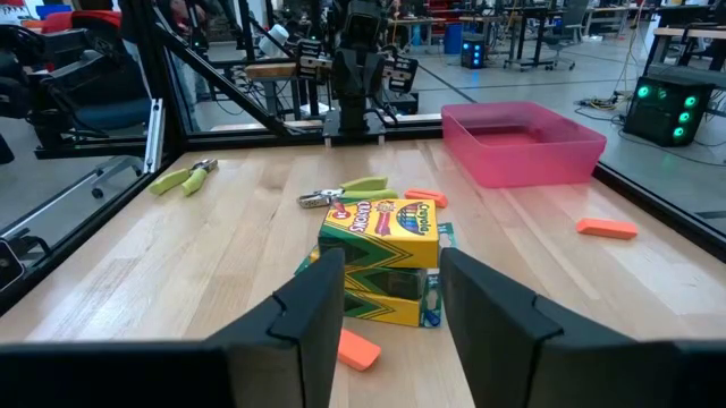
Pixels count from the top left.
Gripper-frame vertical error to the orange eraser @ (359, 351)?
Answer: 15.0 cm down
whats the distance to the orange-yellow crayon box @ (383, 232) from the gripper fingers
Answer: 17.8 cm
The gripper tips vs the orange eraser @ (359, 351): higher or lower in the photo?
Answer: Higher
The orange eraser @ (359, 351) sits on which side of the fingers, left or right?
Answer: Left
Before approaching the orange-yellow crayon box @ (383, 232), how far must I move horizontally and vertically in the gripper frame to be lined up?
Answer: 0.7 cm right / 6.8 cm down
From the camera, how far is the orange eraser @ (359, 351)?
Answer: 28.0 cm
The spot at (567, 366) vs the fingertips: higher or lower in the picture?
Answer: Lower
